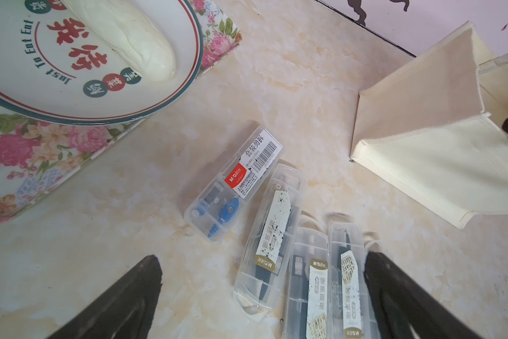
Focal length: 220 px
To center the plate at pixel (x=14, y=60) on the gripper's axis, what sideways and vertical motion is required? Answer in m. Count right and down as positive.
-0.206, -0.065
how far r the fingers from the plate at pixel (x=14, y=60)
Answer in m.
0.252
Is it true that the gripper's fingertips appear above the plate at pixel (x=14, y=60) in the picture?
no
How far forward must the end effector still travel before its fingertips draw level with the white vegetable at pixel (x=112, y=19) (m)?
0.147
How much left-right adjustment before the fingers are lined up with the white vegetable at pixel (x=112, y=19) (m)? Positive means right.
-0.125
